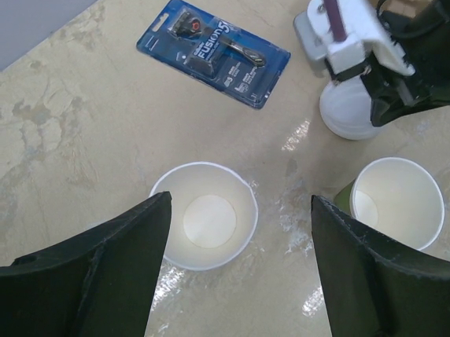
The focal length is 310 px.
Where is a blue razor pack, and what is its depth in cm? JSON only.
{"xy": [214, 50], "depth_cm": 40.5}
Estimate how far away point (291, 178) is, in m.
0.392
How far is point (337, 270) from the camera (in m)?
0.102
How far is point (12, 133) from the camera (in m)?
0.378
